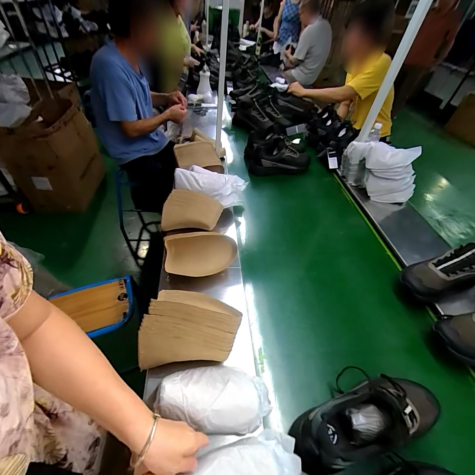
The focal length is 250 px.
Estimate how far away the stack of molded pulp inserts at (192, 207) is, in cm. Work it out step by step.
Opposite edges: (162, 211), (223, 211)
Physical size ≈ 20.2 cm
Size in pixels = 223 - 162 = 61 px
Depth = focal length · physical size / size in pixels = 250 · 20.2 / 61 = 82.8 cm
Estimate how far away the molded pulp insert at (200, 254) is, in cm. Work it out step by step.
Opposite edges: (166, 254), (236, 254)
Physical size ≈ 19.3 cm
Size in pixels = 236 - 166 = 70 px
Depth = focal length · physical size / size in pixels = 250 · 19.3 / 70 = 68.9 cm
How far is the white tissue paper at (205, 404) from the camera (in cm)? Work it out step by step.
Opposite edges: (153, 404), (271, 407)
Physical size ≈ 22.0 cm
Size in pixels = √((271 - 153)² + (407 - 404)²) = 118 px
Depth = focal length · physical size / size in pixels = 250 · 22.0 / 118 = 46.6 cm
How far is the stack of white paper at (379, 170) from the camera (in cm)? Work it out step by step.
Opposite edges: (339, 173), (414, 173)
Physical size ≈ 32.4 cm
Size in pixels = 414 - 339 = 75 px
Depth = focal length · physical size / size in pixels = 250 · 32.4 / 75 = 108.0 cm
